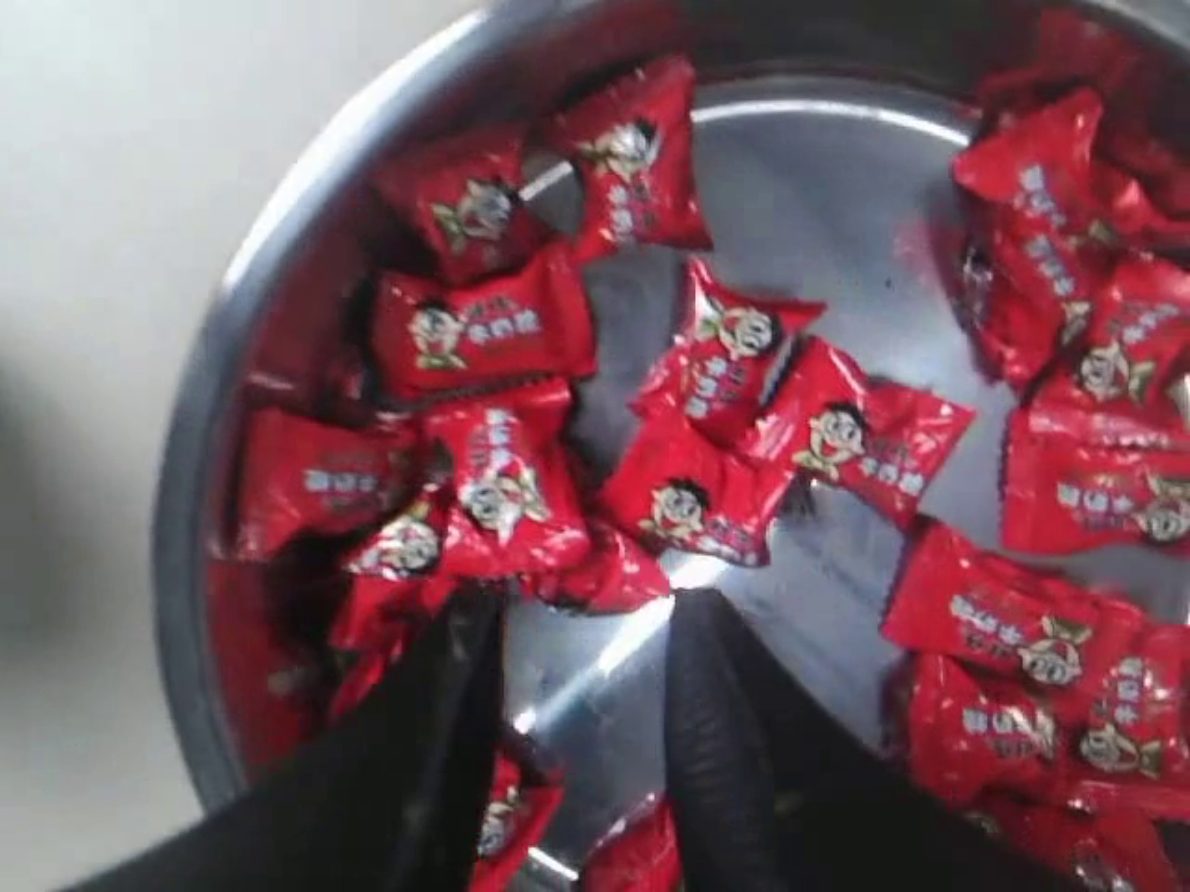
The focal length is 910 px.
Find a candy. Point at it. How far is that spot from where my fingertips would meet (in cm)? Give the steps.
Where the fingertips would meet: pixel (588, 650), depth: about 12.0 cm
Candy: pixel (625, 138), depth: about 17.1 cm
Ahead = object depth - fingertip depth = 17.1 - 12.0 = 5.1 cm
Right of the fingertips: about 0.7 cm
Down from the fingertips: about -8.2 cm
Distance = sqrt(ahead^2 + right^2 + down^2) = sqrt(5.1^2 + 0.7^2 + (-8.2)^2) = 9.7 cm
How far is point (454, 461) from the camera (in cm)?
18.3
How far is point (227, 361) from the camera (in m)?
0.156
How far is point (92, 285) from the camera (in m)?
0.197
